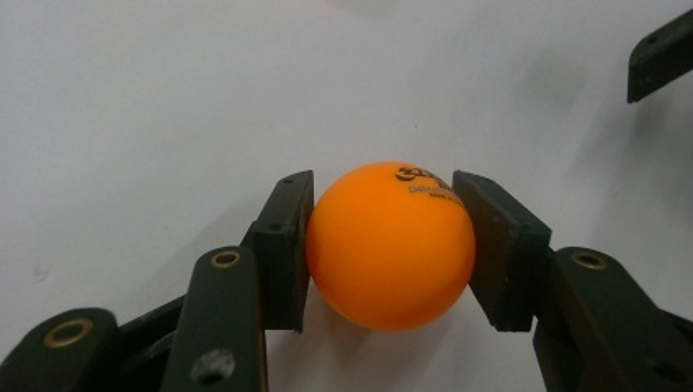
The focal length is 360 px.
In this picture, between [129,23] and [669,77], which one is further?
[129,23]

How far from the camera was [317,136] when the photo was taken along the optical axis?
14.4 centimetres

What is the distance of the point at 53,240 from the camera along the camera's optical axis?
0.358 ft

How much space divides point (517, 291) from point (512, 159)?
9.1 centimetres

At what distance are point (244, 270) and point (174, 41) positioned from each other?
139mm

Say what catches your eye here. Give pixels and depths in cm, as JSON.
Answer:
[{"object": "ball", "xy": [389, 245], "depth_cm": 7.5}]

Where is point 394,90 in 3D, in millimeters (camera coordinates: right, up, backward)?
(22, 49, -163)

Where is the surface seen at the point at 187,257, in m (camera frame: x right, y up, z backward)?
(-0.051, -0.019, -0.112)

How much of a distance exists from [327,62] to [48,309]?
13.9 centimetres

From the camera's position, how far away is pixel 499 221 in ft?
0.256

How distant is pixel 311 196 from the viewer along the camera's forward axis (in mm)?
102

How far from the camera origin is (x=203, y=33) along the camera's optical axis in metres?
0.166

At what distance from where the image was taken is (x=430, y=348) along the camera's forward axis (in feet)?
0.354

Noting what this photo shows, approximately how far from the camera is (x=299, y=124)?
0.146 metres

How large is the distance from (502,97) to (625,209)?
0.234ft

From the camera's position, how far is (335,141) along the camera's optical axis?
144mm

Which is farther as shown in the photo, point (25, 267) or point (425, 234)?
point (25, 267)

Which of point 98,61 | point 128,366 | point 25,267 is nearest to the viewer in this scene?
point 128,366
